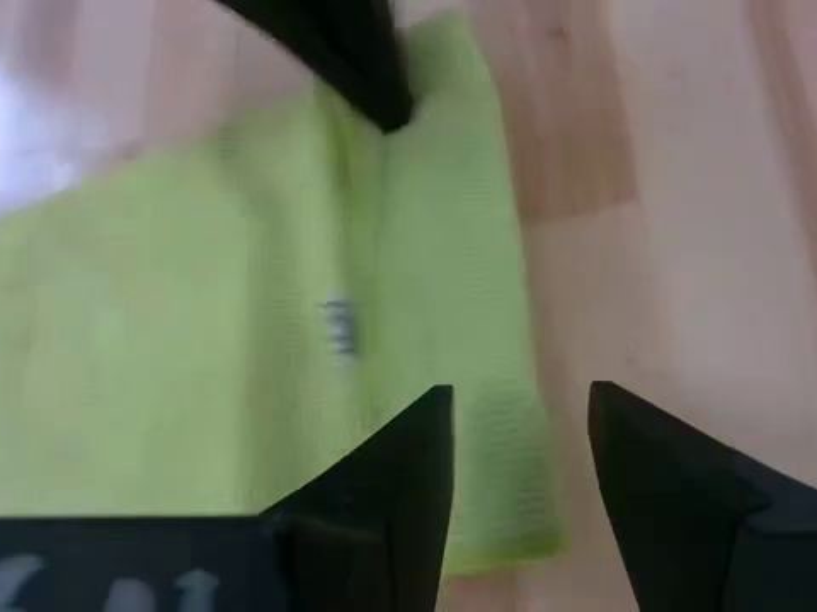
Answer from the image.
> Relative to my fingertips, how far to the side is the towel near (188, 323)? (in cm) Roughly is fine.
11 cm to the left
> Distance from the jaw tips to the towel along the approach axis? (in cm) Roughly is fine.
8 cm
